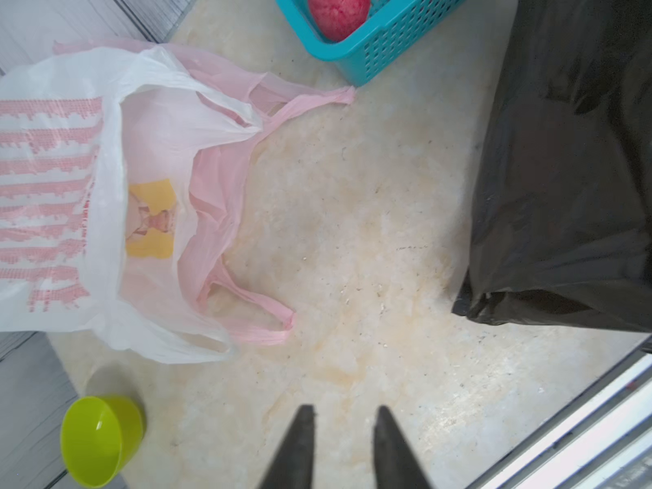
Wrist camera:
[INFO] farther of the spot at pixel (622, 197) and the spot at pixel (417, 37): spot at pixel (417, 37)
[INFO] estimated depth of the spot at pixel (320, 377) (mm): 329
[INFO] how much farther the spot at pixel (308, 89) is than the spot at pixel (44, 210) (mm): 81
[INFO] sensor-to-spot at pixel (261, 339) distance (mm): 353
